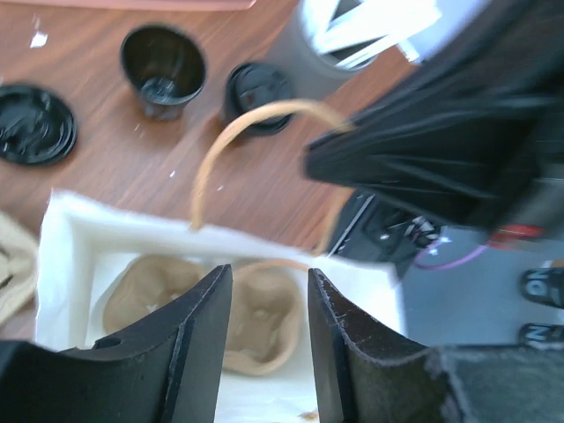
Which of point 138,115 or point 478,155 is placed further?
point 138,115

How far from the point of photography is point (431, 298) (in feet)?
1.958

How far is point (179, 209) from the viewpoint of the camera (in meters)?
0.450

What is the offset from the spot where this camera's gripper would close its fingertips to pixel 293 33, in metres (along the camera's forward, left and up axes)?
(0.245, -0.015, 0.233)

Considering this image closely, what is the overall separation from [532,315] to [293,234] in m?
0.553

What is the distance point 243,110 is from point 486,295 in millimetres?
574

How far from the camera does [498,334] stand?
654 mm

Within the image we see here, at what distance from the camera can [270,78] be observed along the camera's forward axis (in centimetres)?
40.3

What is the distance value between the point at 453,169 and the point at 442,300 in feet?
1.789

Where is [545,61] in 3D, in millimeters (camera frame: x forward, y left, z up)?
(85, -65, 38)

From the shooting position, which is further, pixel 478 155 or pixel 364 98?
pixel 364 98

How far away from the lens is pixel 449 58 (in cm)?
11.9

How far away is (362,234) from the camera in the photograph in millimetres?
559

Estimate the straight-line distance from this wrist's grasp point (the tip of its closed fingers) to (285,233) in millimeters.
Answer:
360

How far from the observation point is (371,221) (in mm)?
566

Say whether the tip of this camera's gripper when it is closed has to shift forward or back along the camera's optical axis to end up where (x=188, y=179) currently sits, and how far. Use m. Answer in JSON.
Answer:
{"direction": "forward", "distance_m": 0.310}

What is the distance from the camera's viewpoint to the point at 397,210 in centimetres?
58.2

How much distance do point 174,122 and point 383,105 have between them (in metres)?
0.380

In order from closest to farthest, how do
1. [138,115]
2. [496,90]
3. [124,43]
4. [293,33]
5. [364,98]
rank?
1. [496,90]
2. [124,43]
3. [293,33]
4. [138,115]
5. [364,98]

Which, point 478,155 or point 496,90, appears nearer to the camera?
point 496,90

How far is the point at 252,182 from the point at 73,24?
296 mm

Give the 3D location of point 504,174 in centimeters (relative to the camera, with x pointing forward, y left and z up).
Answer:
(11.9, -7.6, 1.4)

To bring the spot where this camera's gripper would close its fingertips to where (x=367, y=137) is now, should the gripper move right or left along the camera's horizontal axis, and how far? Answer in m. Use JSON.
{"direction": "right", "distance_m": 0.040}

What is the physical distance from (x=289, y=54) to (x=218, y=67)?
128 mm

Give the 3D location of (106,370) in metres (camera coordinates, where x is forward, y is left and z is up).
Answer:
(0.044, 0.023, -0.020)

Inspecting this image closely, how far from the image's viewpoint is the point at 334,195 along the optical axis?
0.548m

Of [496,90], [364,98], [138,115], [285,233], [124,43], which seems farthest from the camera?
[364,98]
